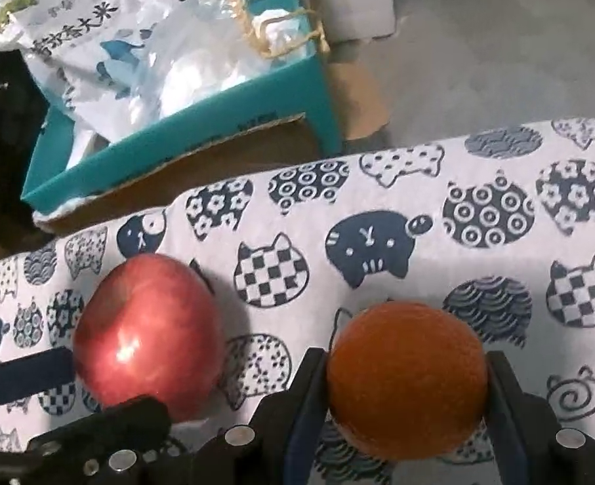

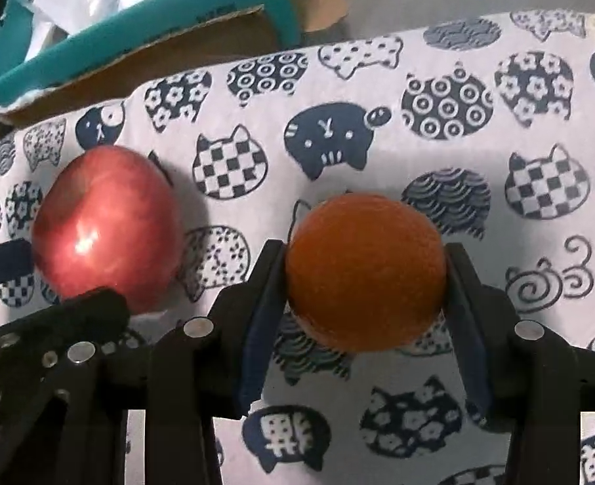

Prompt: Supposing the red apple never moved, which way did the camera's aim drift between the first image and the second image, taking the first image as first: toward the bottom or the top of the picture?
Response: the bottom

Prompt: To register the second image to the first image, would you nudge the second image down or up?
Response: down

